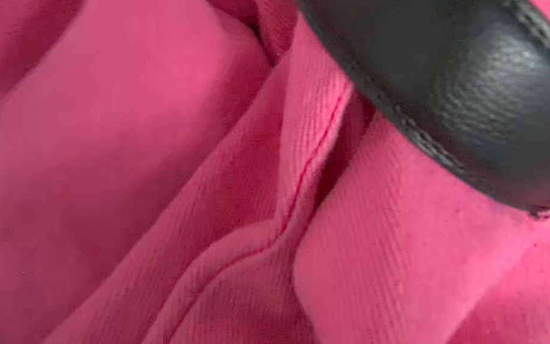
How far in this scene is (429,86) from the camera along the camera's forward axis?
64mm

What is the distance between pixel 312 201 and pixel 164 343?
2.03 inches

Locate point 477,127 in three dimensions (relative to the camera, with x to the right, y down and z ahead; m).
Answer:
(0.035, -0.007, 0.064)

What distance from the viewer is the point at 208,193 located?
0.12 meters

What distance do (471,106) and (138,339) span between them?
0.341ft

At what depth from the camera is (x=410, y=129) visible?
0.227 ft

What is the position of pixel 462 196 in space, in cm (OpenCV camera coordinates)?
(3.7, 0.5, 7.6)

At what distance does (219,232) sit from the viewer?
0.12 meters

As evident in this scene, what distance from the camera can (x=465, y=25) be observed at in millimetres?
59

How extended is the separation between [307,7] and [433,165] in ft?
0.12

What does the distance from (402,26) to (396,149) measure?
23 millimetres

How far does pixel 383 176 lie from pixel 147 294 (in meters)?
0.08

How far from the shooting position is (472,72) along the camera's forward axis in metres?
0.06

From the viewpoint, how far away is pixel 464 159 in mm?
68

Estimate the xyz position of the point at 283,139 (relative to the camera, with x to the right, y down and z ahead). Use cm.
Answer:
(0.2, -0.7, 9.1)

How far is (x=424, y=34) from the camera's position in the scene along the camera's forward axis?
62 mm

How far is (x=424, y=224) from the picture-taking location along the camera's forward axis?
76 millimetres
